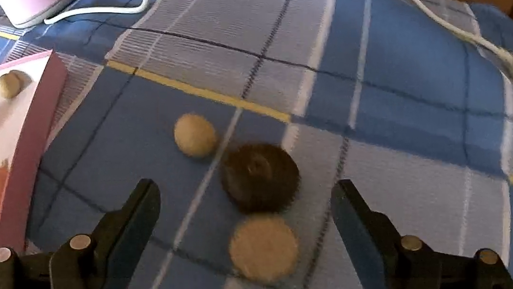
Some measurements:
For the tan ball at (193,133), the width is 3 cm.
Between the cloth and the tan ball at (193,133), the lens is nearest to the tan ball.
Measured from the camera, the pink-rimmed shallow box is 20 cm away.
